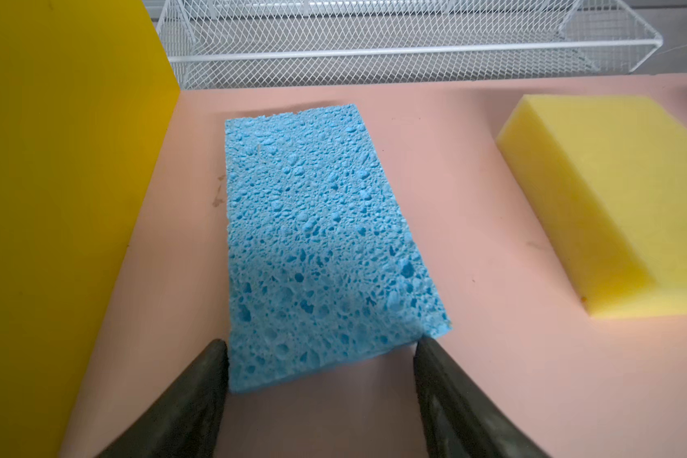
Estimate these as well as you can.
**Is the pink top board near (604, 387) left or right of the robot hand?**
right

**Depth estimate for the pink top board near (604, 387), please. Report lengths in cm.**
9.6 centimeters

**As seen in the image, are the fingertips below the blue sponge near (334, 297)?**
yes

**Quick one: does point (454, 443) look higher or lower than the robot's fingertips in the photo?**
lower

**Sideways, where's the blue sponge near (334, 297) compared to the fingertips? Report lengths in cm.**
0.5 centimeters to the right

